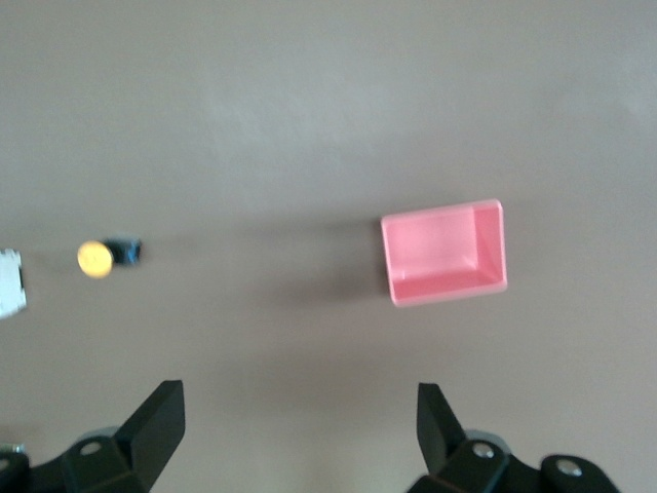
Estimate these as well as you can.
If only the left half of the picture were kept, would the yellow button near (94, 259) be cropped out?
no
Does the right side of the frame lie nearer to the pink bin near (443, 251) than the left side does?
yes
